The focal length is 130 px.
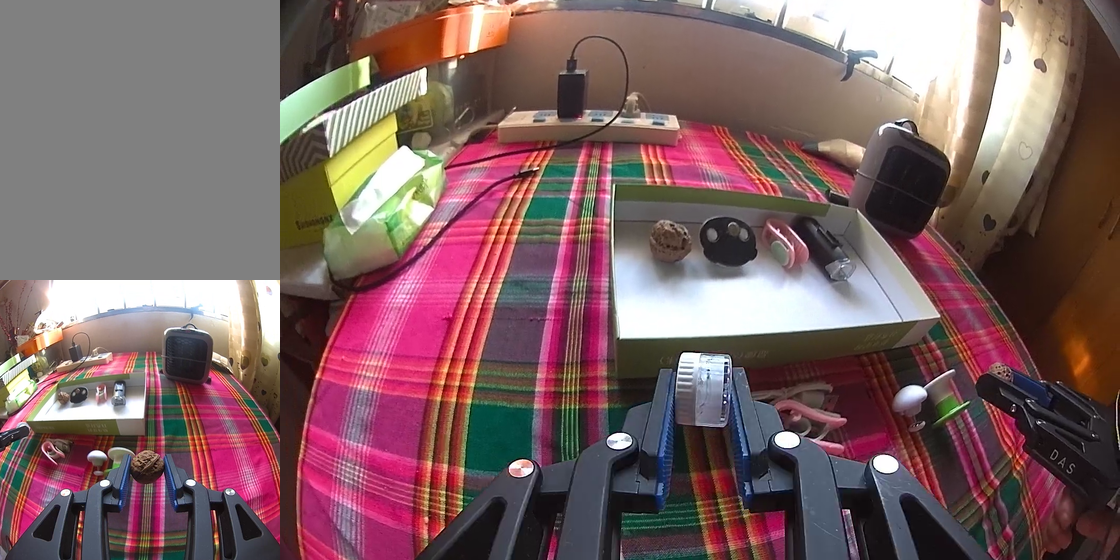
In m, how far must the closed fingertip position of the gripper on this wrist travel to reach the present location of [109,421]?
0.083

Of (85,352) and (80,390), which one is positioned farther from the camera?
(85,352)

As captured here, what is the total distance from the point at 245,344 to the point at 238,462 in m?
0.395

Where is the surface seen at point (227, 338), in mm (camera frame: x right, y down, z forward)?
(420, -408, 452)

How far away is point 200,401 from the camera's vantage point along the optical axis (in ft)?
0.822

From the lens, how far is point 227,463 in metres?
0.150

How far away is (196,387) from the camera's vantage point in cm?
29.1

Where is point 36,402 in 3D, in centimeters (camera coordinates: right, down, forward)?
(-32.4, -5.6, 32.0)

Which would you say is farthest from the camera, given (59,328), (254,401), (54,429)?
(59,328)

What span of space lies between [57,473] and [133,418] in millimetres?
142

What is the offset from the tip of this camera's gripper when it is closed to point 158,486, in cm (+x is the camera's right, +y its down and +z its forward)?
(1.4, 3.8, 1.5)

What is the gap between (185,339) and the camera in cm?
23.4

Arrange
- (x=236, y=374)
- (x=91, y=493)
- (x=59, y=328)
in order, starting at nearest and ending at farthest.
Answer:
(x=91, y=493)
(x=236, y=374)
(x=59, y=328)

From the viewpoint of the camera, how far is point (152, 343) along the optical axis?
0.560m

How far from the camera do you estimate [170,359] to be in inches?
11.00

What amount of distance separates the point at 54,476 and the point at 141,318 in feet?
2.161

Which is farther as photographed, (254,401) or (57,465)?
(254,401)

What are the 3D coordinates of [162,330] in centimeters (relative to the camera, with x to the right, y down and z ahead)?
(9.8, -41.6, 51.2)

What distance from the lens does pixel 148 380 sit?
0.326 meters

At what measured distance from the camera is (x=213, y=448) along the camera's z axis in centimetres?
17.0

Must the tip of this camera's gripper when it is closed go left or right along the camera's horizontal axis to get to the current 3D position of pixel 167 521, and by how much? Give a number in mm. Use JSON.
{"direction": "right", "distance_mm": 22}

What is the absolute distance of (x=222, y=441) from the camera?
6.99 inches

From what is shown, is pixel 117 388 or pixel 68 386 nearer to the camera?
pixel 117 388

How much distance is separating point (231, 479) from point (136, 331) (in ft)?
2.156

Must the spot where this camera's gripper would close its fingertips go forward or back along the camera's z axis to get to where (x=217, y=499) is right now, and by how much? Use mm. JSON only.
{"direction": "back", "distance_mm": 68}

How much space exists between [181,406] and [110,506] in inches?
8.61

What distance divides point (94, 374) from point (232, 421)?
15.80 inches
